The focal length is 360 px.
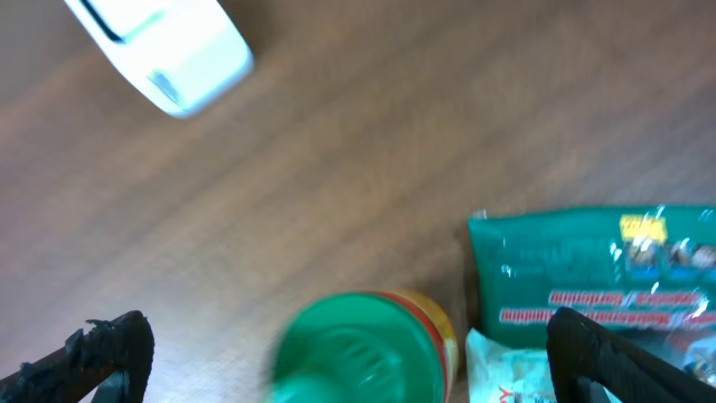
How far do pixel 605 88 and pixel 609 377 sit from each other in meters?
0.237

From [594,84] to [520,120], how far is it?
56mm

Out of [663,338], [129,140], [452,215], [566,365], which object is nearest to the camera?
[566,365]

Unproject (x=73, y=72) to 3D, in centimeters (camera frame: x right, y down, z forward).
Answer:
(-29.1, -13.3, 36.6)

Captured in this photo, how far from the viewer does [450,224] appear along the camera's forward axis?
0.240 meters

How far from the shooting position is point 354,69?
295mm

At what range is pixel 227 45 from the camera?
28.6 centimetres

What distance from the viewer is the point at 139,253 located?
0.283 m

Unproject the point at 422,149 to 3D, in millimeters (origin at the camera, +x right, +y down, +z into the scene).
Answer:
(45, -38, 261)

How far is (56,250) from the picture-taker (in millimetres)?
301

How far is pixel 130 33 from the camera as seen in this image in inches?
10.47

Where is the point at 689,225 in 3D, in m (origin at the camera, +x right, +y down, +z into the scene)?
(0.176, 0.012, 0.191)

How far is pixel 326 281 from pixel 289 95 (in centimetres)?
15.6

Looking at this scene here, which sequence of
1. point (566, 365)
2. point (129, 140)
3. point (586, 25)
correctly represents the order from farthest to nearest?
point (129, 140)
point (586, 25)
point (566, 365)

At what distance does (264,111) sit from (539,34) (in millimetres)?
222

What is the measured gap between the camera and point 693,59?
0.790ft

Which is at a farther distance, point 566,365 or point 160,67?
point 160,67

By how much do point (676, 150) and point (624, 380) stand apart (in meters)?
0.223

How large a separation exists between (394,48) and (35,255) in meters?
0.347

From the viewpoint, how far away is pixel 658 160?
0.225 meters

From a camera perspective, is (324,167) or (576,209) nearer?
(576,209)

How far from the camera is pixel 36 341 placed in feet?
0.910

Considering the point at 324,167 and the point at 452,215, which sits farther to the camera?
the point at 324,167
